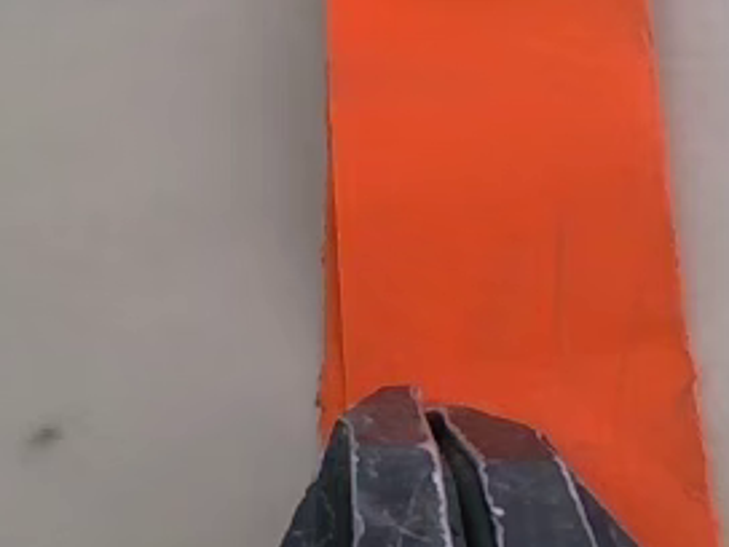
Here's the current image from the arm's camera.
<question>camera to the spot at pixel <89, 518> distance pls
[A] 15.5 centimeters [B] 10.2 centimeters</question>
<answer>[B] 10.2 centimeters</answer>
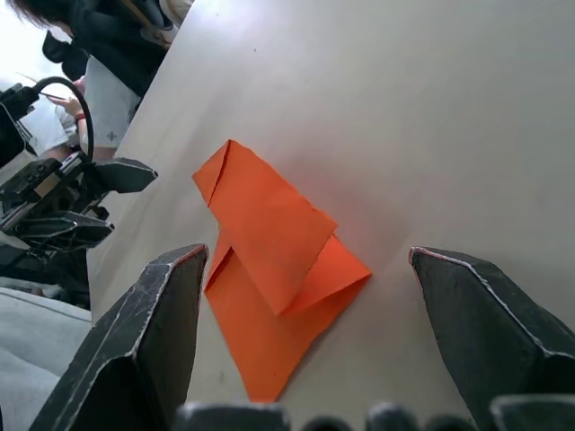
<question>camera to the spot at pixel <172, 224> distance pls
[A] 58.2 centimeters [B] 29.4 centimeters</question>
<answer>[B] 29.4 centimeters</answer>
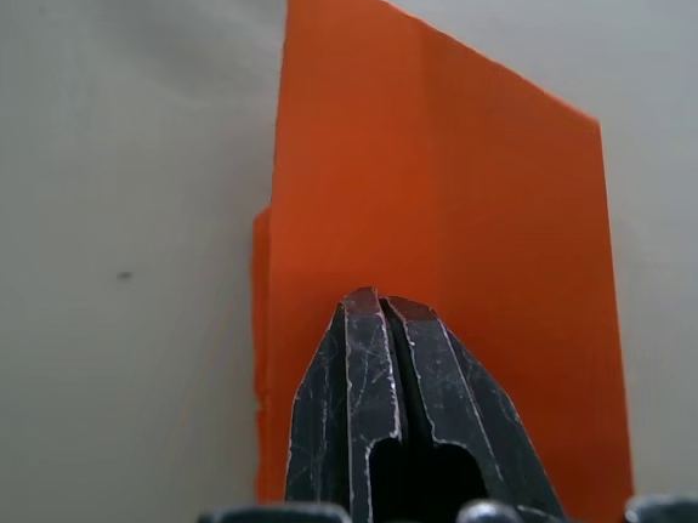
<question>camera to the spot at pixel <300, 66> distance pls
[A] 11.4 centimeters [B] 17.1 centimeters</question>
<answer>[A] 11.4 centimeters</answer>
